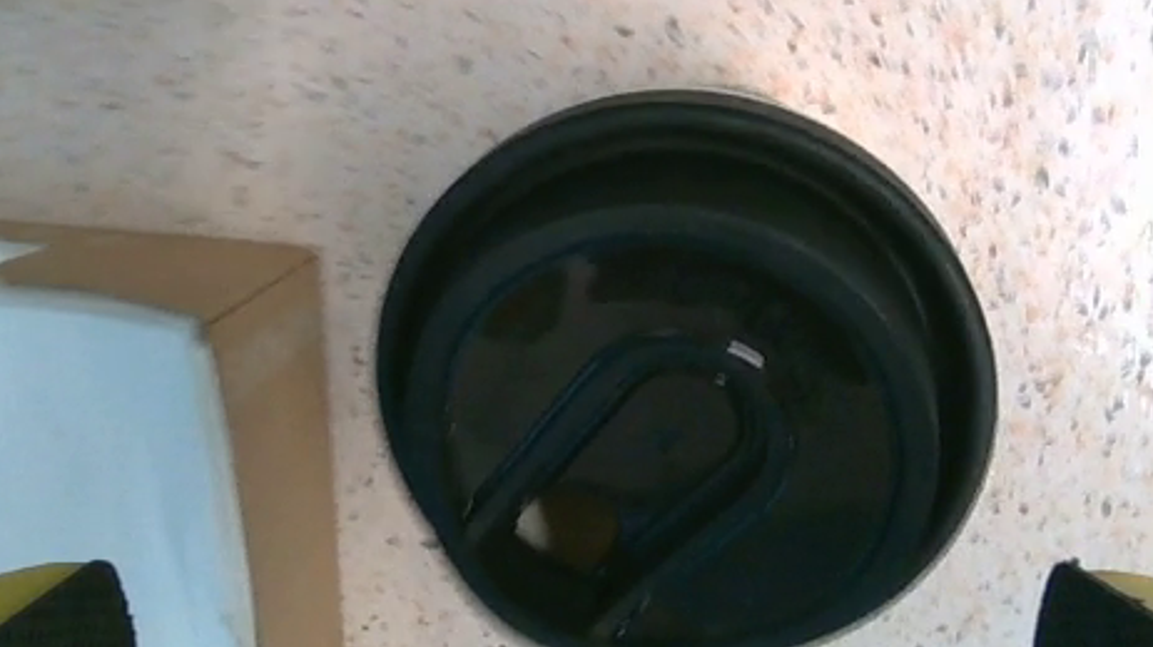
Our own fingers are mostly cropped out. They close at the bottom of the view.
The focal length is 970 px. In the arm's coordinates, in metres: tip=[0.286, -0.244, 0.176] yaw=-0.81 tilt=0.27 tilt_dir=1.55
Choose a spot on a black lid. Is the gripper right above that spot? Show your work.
Black lid: at (686, 357)
Where the gripper would land: (640, 430)
Offset right in the image ≈ 0.006 m
Offset up in the image ≈ 0.014 m
Image right, in the arm's axes = (cos(yaw), sin(yaw)) = (cos(-0.81), sin(-0.81)) = (0.689, -0.724)
Image up, in the arm's axes = (-sin(yaw), cos(yaw)) = (0.724, 0.689)
Move = offset right × image right + offset up × image up = 0.006 × (0.689, -0.724) + 0.014 × (0.724, 0.689) = (0.014, 0.005) m
New position = tip + move = (0.286, -0.244) + (0.014, 0.005) = (0.300, -0.239) m
Length of the move = √(0.014² + 0.005²) = 0.015 m
Lined up (within 0.02 m)? 0.015 < 0.02, so yes
